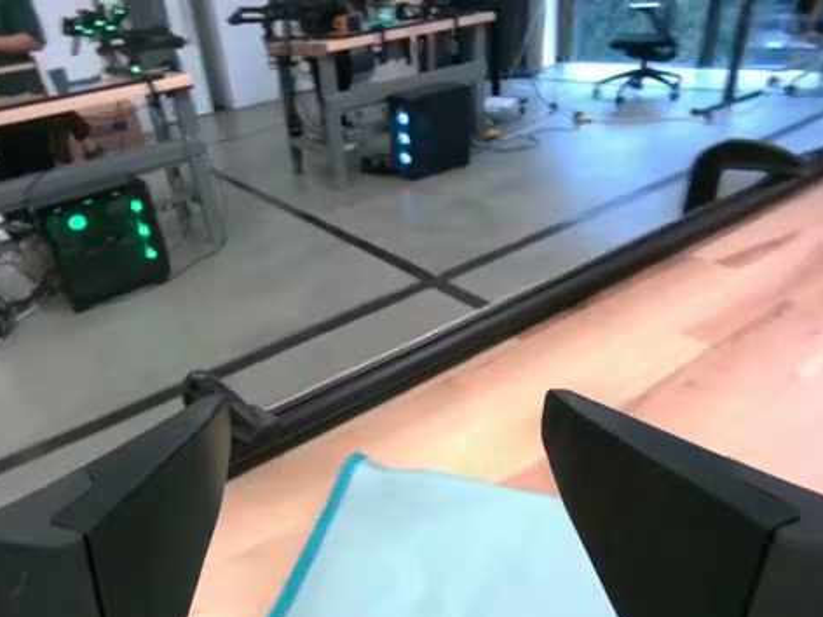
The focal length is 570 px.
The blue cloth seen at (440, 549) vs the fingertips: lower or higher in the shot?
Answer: lower
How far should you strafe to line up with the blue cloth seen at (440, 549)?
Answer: 0.040 m right
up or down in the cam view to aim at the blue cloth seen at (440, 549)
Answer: down
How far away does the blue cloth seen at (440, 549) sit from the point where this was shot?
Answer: 0.261 m
